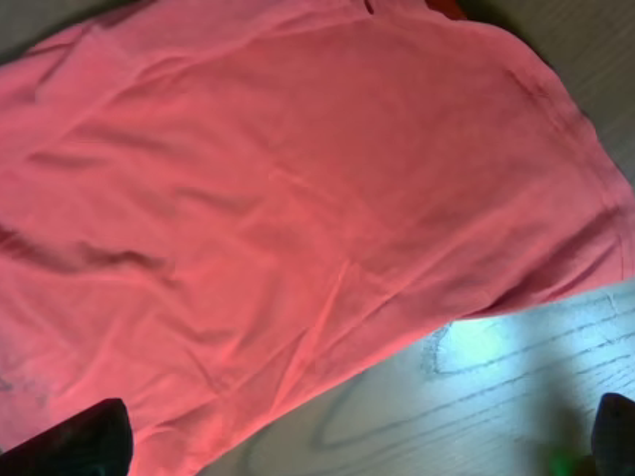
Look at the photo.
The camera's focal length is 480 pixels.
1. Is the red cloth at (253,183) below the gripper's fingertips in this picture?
no
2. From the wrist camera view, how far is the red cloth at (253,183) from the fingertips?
28.4 centimetres
